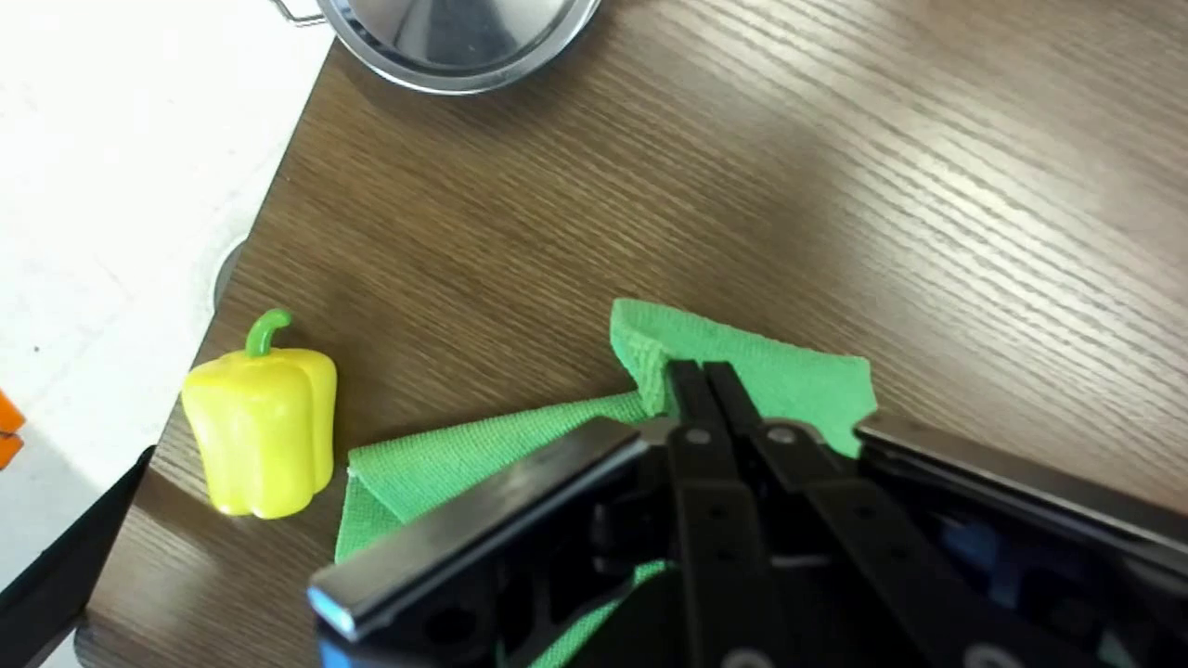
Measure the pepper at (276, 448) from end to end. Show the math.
Real span ≈ 6.5 cm
Opposite edges: (245, 341), (296, 513)
Span in pixels = √((296 − 245)² + (513 − 341)²) = 179 px
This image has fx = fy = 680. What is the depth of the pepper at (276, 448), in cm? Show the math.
Distance from the camera = focal length × real span ÷ span in pixels = 680 × 6.5 ÷ 179 = 24.7 cm
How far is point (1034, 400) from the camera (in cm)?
24.3
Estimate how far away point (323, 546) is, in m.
0.278
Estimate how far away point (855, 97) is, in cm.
23.9
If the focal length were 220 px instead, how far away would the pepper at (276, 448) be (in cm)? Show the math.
Distance from the camera = focal length × real span ÷ span in pixels = 220 × 6.5 ÷ 179 = 8.0 cm
